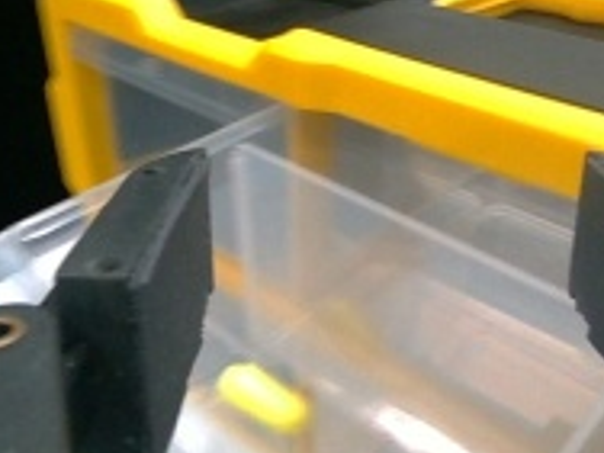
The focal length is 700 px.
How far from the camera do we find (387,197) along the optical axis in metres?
0.202

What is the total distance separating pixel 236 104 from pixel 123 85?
0.081m

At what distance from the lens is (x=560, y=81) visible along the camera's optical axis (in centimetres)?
16.8

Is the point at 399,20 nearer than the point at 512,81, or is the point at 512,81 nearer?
the point at 512,81

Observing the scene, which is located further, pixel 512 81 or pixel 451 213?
pixel 451 213

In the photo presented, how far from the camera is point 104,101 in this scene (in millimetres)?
296

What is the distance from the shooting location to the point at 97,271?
7.3 cm

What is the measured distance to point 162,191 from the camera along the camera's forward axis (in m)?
0.090

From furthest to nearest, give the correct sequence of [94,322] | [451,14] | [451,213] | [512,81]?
[451,14]
[451,213]
[512,81]
[94,322]

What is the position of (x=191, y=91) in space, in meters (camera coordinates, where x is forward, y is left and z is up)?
(0.234, 0.037, 0.046)

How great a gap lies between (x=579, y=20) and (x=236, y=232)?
155 mm

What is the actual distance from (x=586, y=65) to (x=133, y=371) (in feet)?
0.489

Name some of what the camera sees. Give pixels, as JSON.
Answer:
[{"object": "small yellow capsule", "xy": [265, 396]}]

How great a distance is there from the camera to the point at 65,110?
0.304 m

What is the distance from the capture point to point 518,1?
0.260 m

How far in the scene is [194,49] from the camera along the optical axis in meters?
0.223

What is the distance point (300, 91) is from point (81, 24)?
116 mm

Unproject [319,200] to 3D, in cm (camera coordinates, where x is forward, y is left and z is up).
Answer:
(18.9, -0.5, 0.7)
